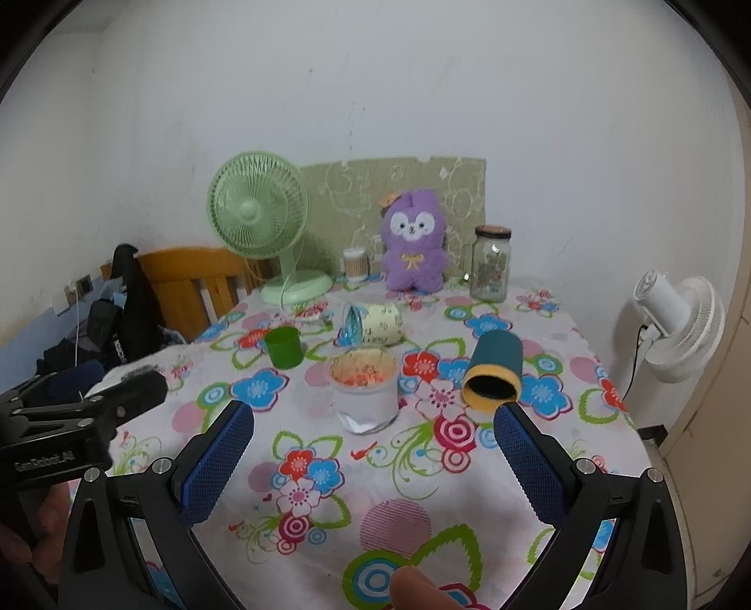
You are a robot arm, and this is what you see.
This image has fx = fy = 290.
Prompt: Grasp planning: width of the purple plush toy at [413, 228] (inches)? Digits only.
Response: 4.8

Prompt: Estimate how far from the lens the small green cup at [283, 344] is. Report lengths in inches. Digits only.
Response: 15.1

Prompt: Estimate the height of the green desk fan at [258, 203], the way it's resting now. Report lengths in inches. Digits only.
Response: 12.1

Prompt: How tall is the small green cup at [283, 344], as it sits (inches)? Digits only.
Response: 1.7

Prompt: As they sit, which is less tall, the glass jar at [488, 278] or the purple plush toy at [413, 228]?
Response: glass jar

